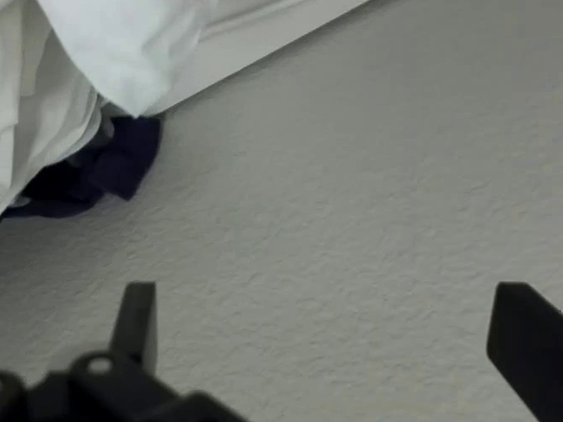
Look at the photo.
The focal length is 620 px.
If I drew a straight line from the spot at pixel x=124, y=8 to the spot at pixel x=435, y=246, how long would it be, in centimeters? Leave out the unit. 25.0
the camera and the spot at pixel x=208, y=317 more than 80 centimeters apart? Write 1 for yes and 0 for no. 0
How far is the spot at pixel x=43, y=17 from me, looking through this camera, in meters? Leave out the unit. 0.350
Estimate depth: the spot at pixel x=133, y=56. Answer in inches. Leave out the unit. 12.0
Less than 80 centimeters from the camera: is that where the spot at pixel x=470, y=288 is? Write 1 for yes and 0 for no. 1
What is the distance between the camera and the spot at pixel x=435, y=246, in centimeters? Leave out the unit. 42.1
